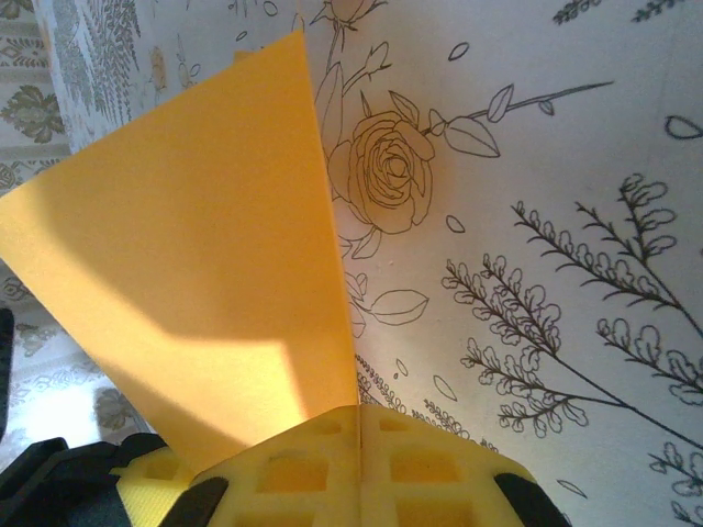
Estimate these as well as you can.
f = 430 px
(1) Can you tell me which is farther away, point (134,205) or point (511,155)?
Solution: point (134,205)
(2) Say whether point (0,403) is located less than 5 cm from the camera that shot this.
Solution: No.
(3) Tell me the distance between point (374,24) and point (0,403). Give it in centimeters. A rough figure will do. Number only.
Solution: 13
